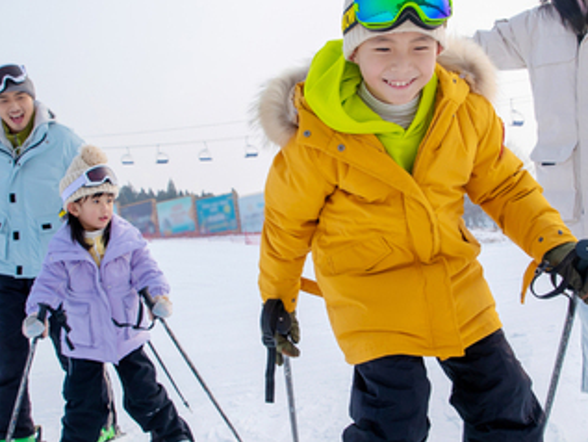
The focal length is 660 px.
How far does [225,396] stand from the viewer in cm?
461

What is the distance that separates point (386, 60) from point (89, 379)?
2.35m

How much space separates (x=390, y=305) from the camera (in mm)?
1788

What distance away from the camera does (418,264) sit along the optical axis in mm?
1830

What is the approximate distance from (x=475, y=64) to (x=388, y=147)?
45 cm

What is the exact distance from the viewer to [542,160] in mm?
2847

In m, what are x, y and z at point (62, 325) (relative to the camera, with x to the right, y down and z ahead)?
(-1.11, 0.51, 3.28)

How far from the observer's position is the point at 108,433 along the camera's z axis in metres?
4.00

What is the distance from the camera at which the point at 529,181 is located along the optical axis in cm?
204

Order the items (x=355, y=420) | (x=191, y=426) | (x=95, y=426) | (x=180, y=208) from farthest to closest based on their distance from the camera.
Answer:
(x=180, y=208) → (x=191, y=426) → (x=95, y=426) → (x=355, y=420)

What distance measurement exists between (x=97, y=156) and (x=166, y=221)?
29530mm

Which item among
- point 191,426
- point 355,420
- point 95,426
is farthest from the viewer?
point 191,426

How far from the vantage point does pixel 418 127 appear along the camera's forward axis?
1.91m

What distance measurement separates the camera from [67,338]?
335 centimetres

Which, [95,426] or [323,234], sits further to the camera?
[95,426]

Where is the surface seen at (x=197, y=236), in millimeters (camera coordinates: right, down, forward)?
(-4124, 682, 29149)

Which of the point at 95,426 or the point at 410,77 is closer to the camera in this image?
the point at 410,77

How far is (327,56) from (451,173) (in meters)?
0.52

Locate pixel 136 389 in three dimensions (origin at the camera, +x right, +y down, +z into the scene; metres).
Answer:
(-0.78, 0.84, 3.37)

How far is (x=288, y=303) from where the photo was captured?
2.08 m

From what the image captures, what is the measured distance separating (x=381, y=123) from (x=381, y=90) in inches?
5.0

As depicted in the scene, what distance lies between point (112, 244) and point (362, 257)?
2.00 m

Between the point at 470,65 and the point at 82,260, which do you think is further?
the point at 82,260
